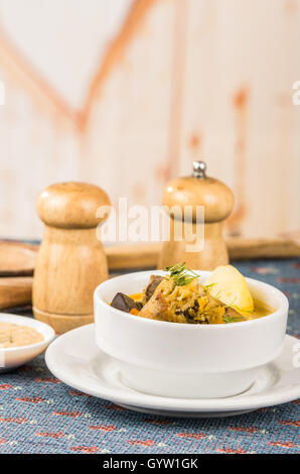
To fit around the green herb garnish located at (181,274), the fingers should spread 0.9 in.
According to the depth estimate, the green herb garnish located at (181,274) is 27.9 in from the camera.
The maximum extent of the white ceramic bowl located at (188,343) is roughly 4.7 in.
